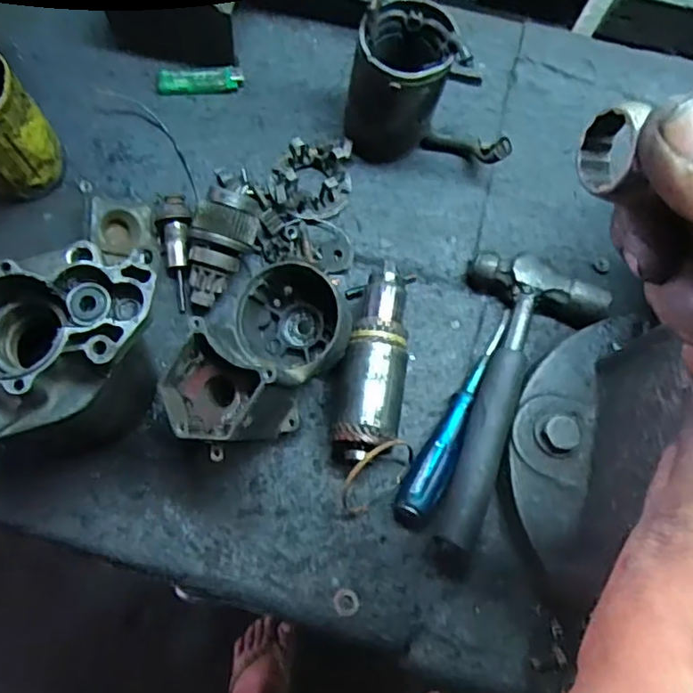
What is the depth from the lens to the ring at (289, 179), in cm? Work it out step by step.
Opposite edges: (270, 180), (350, 180)
Actual span parallel to the image plane ≈ 6.9 cm
Span in pixels = 350 − 270 = 80 px
Focal length ≈ 610 px
Distance = focal length × actual span ÷ span in pixels = 610 × 6.9 ÷ 80 = 52.6 cm
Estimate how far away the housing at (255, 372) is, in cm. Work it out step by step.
Opposite edges: (331, 276), (212, 460)
Actual span parallel to the image plane ≈ 15.8 cm
Span in pixels = √((331 − 212)² + (460 − 276)²) = 219 px
Distance = focal length × actual span ÷ span in pixels = 610 × 15.8 ÷ 219 = 44.0 cm
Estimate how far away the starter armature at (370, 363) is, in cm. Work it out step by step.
Opposite edges: (387, 263), (359, 460)
Actual span parallel to the image plane ≈ 15.3 cm
Span in pixels = √((387 − 359)² + (460 − 263)²) = 199 px
Distance = focal length × actual span ÷ span in pixels = 610 × 15.3 ÷ 199 = 46.9 cm
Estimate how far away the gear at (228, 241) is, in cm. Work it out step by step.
Opposite edges: (240, 191), (200, 312)
Actual span parallel to the image plane ≈ 10.5 cm
Span in pixels = √((240 − 200)² + (312 − 191)²) = 127 px
Distance = focal length × actual span ÷ span in pixels = 610 × 10.5 ÷ 127 = 50.4 cm
